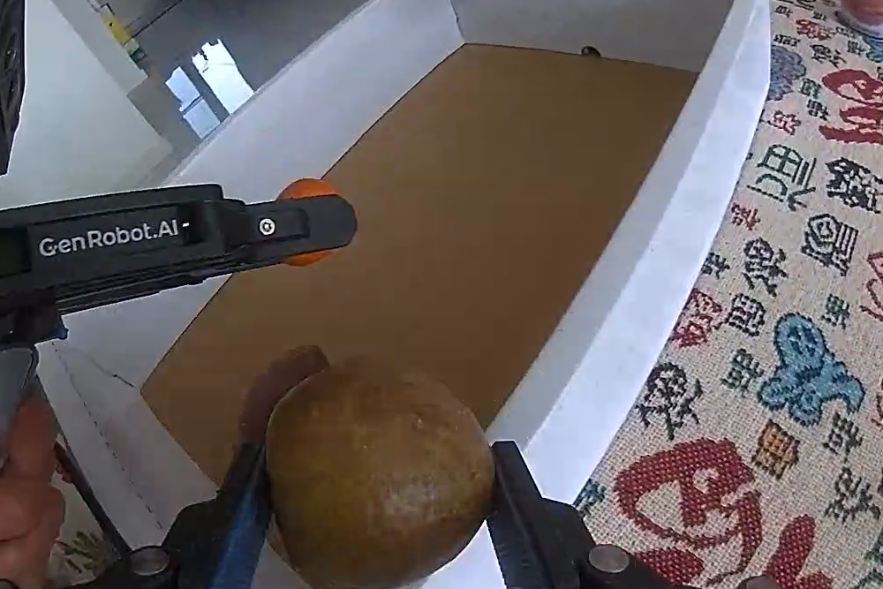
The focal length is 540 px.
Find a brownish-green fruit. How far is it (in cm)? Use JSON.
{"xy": [378, 464], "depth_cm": 9.9}
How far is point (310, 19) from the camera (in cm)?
232.5
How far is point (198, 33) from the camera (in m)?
3.112
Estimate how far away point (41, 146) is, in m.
1.625
